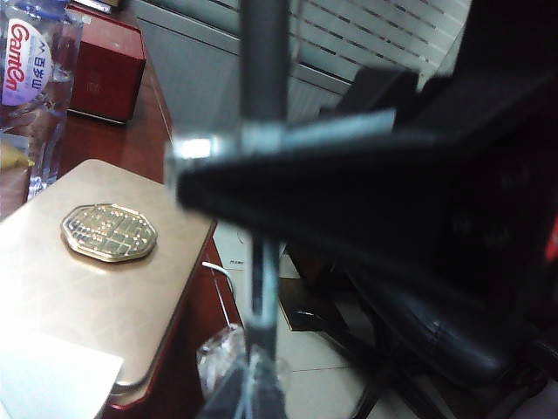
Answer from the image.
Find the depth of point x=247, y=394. Point x=247, y=394 sits about 3.2 in away.
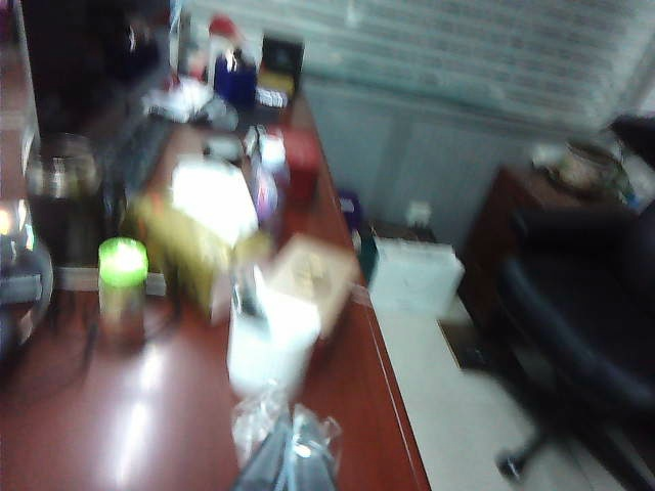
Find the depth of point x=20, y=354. Point x=20, y=354 sits about 19.6 in away.
